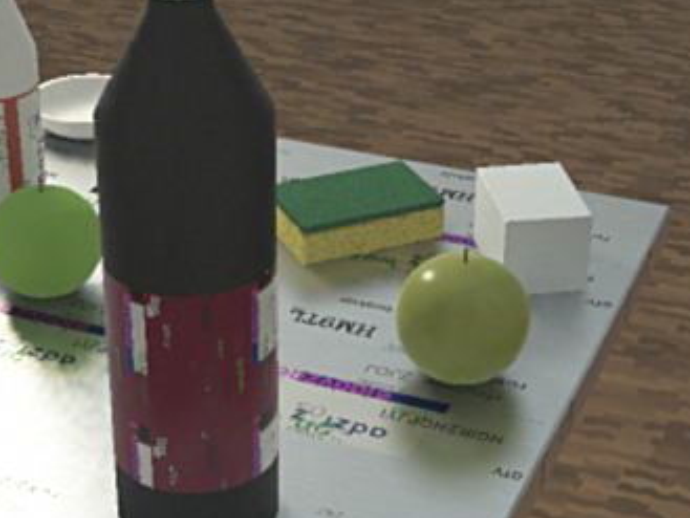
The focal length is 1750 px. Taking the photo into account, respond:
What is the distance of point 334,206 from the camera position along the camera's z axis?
1197mm

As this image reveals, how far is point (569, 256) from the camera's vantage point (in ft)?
3.755

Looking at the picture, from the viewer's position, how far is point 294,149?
1.348 metres

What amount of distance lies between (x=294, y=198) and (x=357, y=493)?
30.4 cm

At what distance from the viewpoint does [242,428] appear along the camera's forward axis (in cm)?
88.3

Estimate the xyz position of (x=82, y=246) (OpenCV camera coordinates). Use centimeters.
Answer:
(-16.7, -0.8, 111.3)

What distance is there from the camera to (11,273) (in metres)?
1.111

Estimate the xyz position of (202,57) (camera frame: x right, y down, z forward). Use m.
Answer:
(-0.065, -0.092, 0.801)

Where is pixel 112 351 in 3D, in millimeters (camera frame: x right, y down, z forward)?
(-117, 46, 877)

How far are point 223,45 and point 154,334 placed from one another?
0.146 meters

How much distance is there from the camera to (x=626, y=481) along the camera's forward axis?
7.737ft

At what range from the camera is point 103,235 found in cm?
84.8

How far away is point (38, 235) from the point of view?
1100 millimetres

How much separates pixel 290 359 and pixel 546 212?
196mm

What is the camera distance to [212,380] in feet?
2.824
